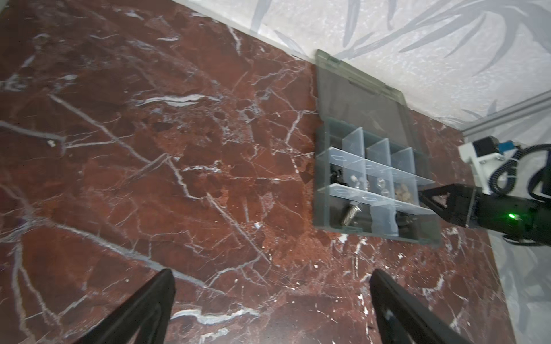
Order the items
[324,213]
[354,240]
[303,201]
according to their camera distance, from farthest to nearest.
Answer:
[354,240] → [303,201] → [324,213]

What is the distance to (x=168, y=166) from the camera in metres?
0.281

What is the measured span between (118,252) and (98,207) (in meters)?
0.057

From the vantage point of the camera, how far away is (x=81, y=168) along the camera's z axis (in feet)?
0.793

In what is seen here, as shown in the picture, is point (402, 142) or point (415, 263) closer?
point (415, 263)

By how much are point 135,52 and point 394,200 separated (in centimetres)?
50.4

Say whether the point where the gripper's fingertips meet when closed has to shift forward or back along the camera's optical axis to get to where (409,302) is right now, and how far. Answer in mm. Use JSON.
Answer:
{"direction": "back", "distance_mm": 23}

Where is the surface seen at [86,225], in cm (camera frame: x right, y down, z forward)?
(-22.4, 6.0, 23.0)

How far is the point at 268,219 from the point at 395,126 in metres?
0.441

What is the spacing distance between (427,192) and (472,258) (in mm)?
314

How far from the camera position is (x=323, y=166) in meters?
0.345

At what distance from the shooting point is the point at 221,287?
0.269m

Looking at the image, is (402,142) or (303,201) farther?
(402,142)

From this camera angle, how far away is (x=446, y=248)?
19.22 inches

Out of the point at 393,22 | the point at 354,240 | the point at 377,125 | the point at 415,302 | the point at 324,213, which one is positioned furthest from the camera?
the point at 377,125

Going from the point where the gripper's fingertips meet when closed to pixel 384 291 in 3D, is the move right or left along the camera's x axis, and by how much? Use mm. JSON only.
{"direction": "right", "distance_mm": 48}

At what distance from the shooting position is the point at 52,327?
0.199 meters

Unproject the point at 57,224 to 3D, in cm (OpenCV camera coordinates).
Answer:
(-24.8, 5.7, 22.0)

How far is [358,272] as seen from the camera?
0.364 meters

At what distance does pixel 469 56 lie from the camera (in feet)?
1.549

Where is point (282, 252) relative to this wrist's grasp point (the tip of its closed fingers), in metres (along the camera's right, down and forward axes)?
(0.013, 0.074, 0.222)

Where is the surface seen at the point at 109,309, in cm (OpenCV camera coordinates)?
(-18.8, 14.7, 22.0)

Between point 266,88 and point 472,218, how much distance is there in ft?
1.365

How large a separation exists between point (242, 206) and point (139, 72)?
0.826ft

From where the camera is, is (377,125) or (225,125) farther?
(377,125)

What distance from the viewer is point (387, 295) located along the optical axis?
8.0cm

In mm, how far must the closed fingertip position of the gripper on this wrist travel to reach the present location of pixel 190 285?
216
